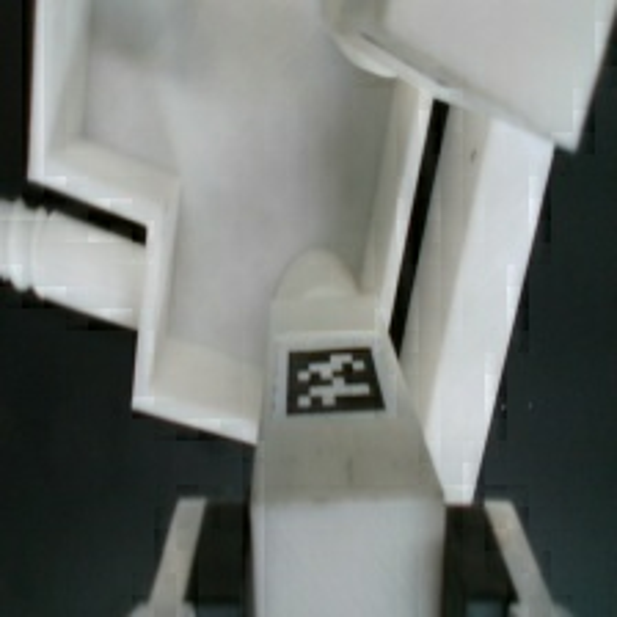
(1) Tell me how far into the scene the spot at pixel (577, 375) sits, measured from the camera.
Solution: 17.8 centimetres.
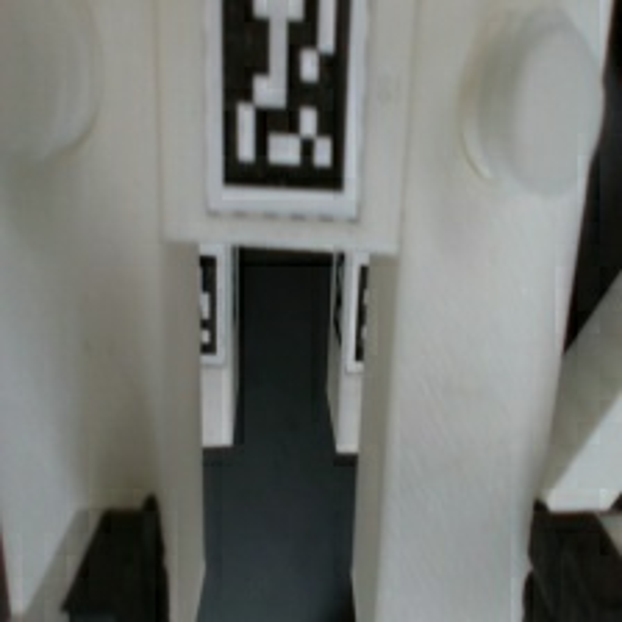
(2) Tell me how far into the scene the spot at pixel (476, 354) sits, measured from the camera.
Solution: 7.6 centimetres.
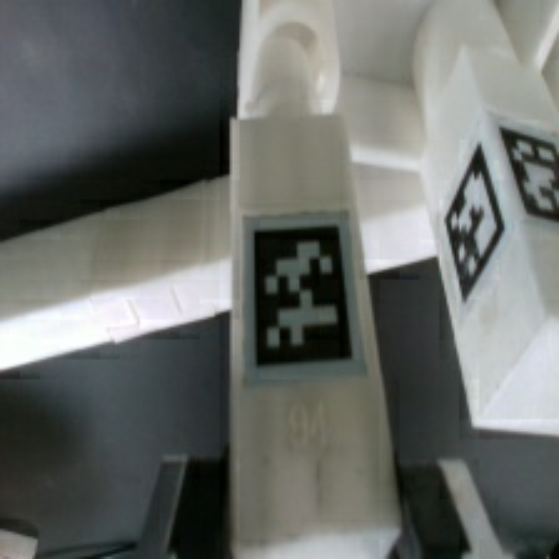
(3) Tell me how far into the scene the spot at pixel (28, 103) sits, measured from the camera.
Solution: 16.7 centimetres.
